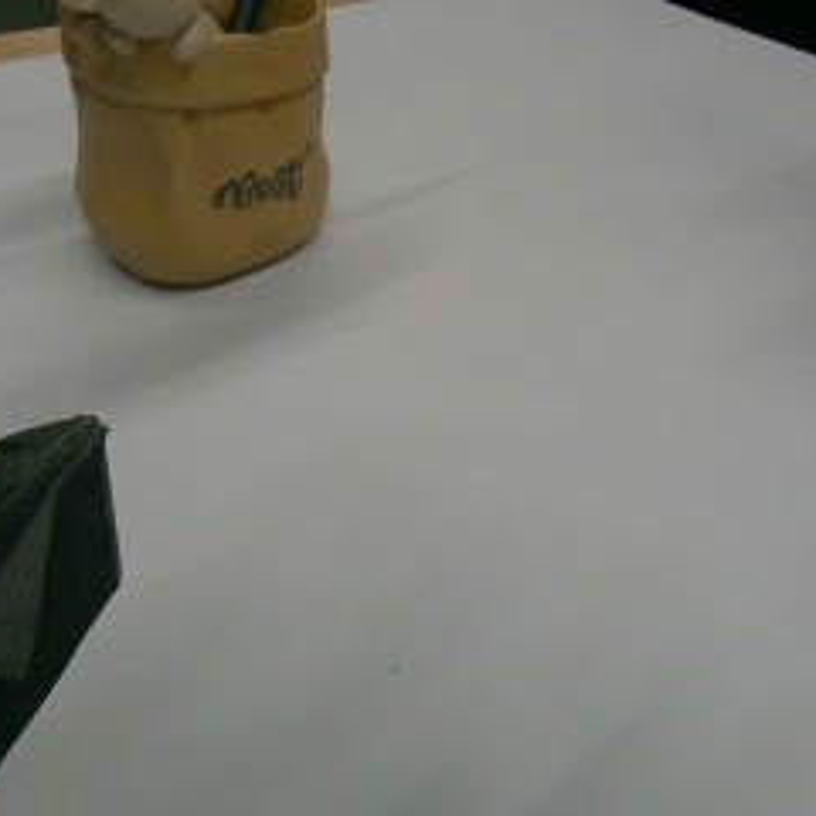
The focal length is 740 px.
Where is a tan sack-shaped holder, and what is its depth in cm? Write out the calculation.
Position in the image: (202, 171)
Endpoints: (80, 148), (321, 140)
Span in the image = √((321 - 80)² + (148 - 140)²) = 241 px
Real span ≈ 7.4 cm
Depth = focal length × real span / span in the image = 740 × 7.4 / 241 = 22.7 cm
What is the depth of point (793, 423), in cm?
22.6
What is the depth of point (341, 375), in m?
0.222
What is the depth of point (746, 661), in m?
0.166
